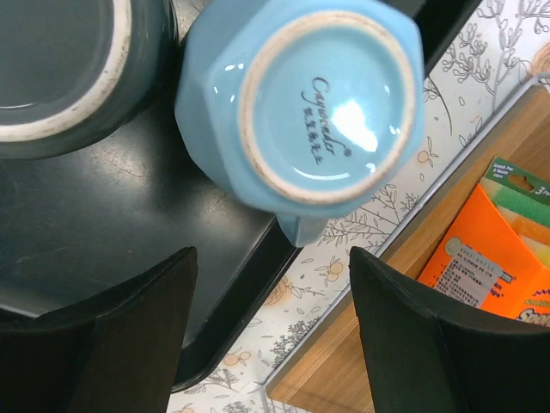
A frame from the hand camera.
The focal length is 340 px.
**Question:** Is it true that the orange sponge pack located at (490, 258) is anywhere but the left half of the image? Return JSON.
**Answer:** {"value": "yes"}

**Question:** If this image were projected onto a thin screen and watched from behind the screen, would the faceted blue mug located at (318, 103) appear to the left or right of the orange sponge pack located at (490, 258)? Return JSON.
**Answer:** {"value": "right"}

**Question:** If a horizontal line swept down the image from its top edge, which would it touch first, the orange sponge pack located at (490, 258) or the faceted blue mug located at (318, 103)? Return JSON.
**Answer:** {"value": "the faceted blue mug"}

